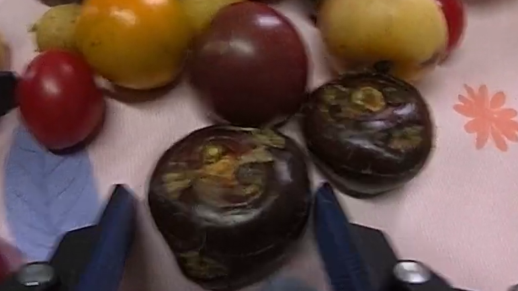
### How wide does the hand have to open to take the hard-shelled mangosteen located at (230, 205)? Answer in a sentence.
The physical width of the hard-shelled mangosteen located at (230, 205) comes out to 43mm.

